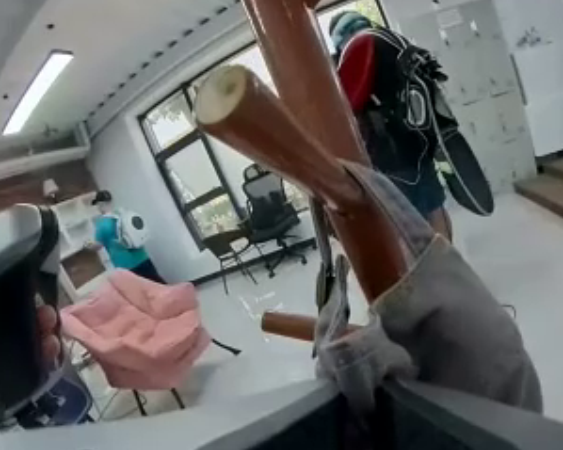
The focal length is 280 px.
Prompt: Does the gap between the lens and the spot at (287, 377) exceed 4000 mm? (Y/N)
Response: N

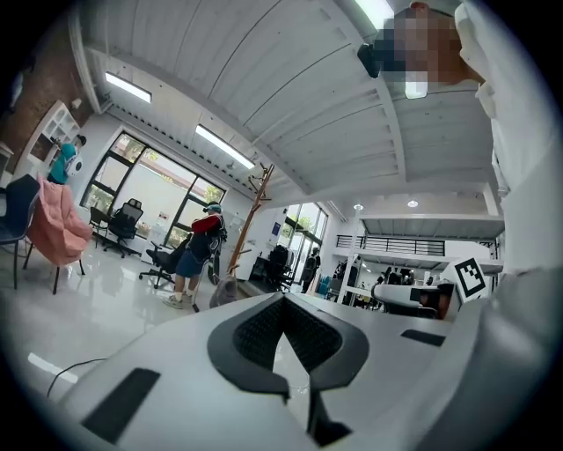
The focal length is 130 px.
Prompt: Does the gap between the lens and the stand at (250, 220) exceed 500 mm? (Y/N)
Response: Y

